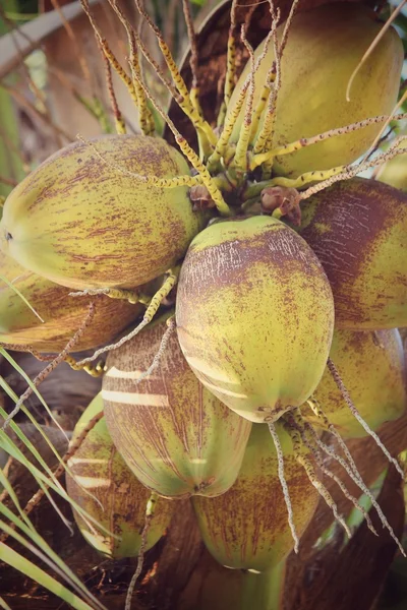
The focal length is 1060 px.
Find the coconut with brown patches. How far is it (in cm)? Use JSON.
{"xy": [255, 316], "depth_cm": 106.7}
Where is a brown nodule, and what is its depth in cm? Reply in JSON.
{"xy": [282, 202], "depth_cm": 120.6}
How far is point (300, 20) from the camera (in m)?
1.33
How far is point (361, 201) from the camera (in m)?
1.24
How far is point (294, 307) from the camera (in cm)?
107.8
